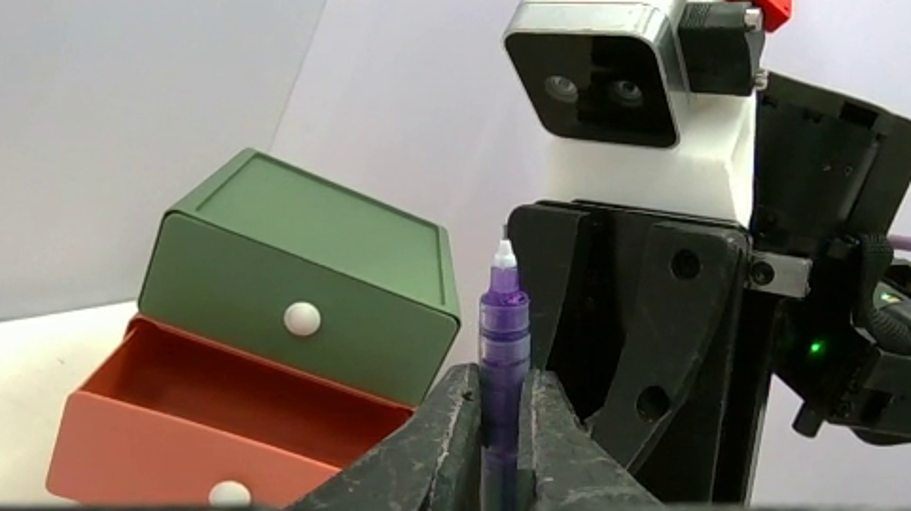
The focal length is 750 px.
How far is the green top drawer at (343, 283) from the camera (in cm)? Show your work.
Real size ≈ 18.3 cm
Endpoints: (164, 221), (459, 323)
Size in pixels = √((459 − 164)² + (323 − 221)²) = 312 px
Distance from the camera = focal length × real size ÷ size in pixels = 750 × 18.3 ÷ 312 = 44.0 cm
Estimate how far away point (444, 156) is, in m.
0.83
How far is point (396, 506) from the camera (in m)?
0.08
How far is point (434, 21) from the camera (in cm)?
81.3
